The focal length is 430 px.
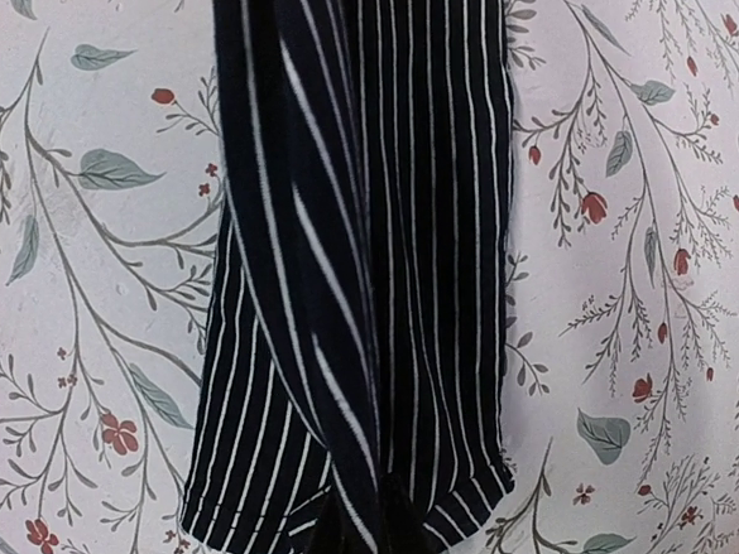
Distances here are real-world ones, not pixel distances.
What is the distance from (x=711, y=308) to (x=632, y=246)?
0.060 metres

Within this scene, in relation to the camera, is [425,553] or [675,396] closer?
[425,553]

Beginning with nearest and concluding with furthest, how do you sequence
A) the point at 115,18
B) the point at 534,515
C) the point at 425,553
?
the point at 425,553, the point at 115,18, the point at 534,515

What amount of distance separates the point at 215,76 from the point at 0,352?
12.7cm

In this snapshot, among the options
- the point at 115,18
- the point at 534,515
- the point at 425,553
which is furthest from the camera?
the point at 534,515

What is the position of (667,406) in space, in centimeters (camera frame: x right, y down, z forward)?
(12.9, 5.7, 15.0)

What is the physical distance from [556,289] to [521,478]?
2.81 inches

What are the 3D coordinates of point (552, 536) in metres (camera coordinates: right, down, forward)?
(0.076, 0.108, 0.145)

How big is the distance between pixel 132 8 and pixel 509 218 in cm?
15.5

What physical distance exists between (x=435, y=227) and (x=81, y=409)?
0.443 feet

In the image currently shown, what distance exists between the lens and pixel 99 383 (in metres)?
0.122

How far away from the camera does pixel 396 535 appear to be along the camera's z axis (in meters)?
0.066

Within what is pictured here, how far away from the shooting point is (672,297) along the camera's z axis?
0.487ft

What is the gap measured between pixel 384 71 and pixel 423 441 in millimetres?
118

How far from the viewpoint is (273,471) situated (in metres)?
0.127

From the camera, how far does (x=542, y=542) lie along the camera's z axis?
14.5cm

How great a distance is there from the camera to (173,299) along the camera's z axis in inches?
4.92

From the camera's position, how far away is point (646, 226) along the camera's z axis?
145 mm

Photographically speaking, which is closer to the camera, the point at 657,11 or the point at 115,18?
the point at 115,18

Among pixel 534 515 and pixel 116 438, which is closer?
pixel 116 438

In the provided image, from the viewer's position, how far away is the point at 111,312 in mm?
122

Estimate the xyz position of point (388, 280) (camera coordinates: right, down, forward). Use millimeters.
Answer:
(6, 1, 127)

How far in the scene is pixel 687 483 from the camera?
15.5 cm
